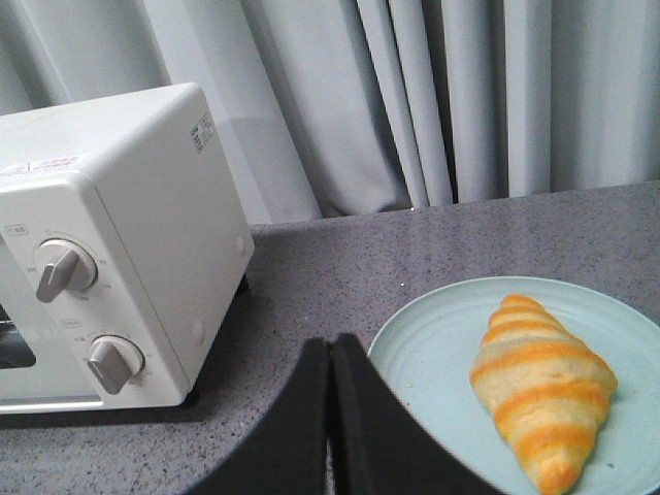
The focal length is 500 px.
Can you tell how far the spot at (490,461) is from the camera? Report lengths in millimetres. It's about 304mm away.
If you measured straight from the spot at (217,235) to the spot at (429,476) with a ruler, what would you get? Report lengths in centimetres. Approximately 39.2cm.
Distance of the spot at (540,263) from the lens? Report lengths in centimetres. Approximately 46.3cm.
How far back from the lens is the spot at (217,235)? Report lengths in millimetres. 437mm or so.
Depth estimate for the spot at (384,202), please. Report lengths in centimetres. Roughly 63.8cm from the viewpoint.
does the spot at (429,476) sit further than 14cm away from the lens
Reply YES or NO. NO
